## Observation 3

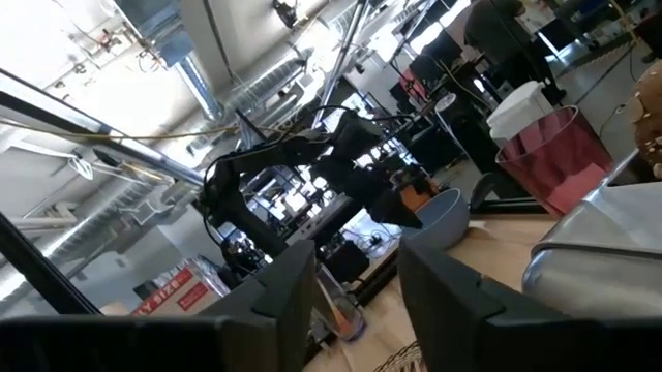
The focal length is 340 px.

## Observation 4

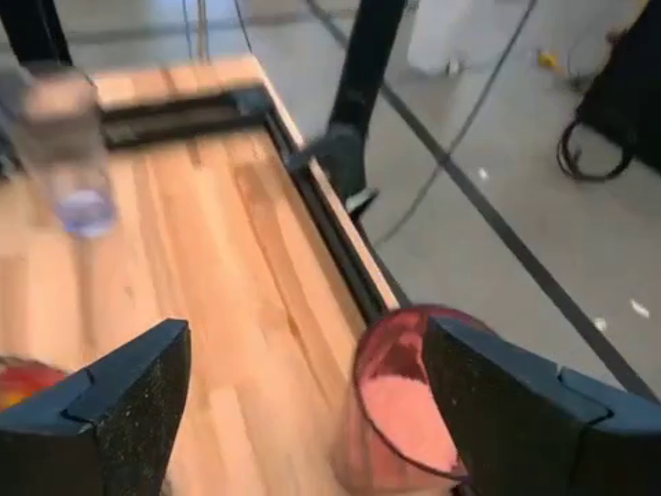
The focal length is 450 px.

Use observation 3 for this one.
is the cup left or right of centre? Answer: right
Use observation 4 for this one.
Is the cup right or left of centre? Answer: left
